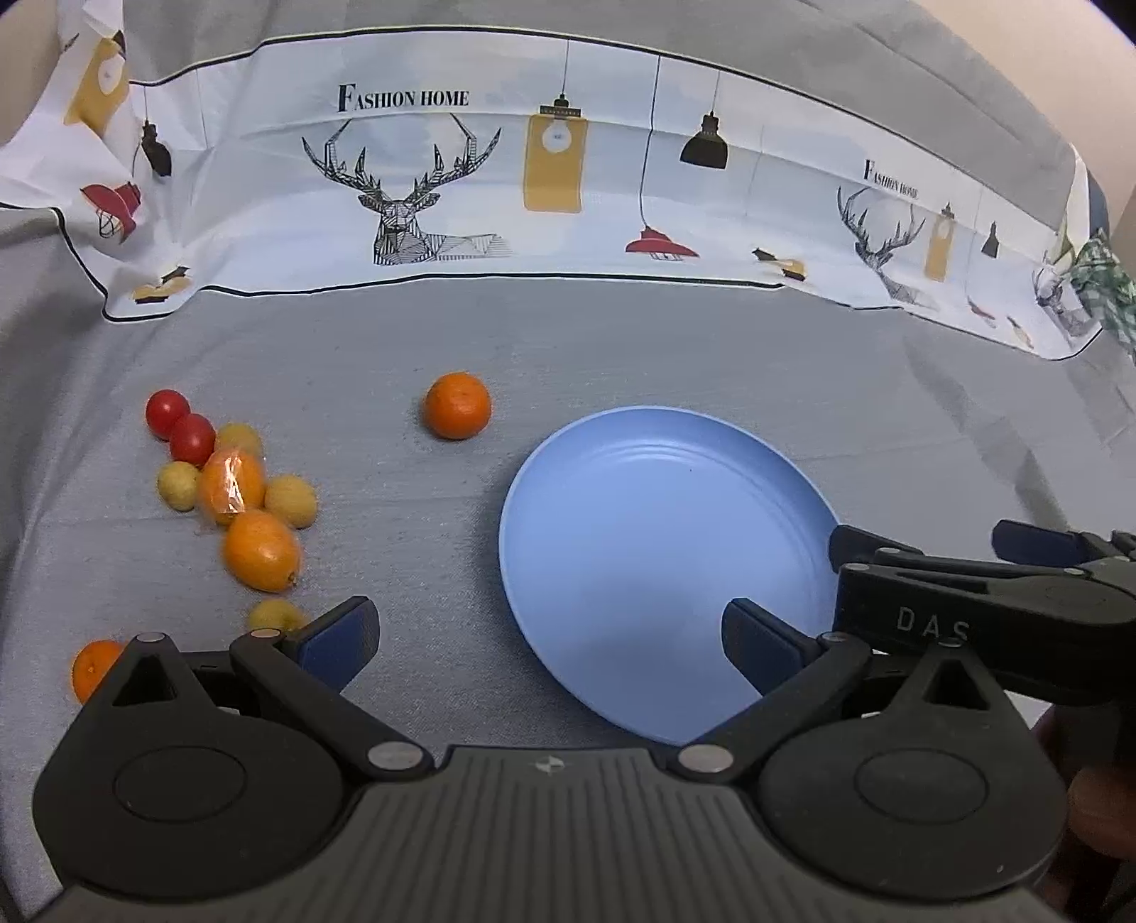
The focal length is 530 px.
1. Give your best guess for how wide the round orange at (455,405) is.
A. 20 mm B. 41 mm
B
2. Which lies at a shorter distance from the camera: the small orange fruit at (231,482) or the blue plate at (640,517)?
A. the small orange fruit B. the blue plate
A
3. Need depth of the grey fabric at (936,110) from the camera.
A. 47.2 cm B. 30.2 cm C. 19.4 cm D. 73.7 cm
A
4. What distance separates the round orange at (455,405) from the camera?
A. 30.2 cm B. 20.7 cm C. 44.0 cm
A
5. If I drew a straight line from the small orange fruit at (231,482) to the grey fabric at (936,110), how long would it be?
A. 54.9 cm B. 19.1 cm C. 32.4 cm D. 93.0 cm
D
